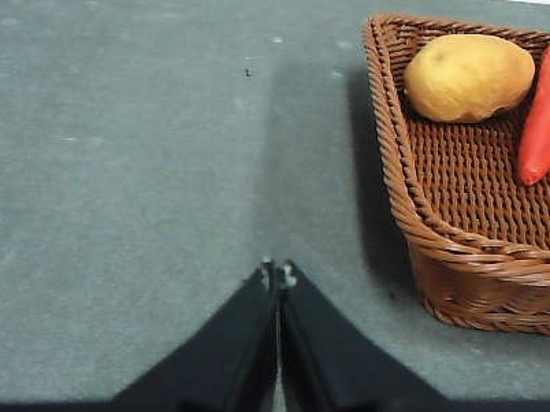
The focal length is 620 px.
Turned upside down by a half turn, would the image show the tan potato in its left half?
Yes
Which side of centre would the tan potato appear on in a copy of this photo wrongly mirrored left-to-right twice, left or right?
Right
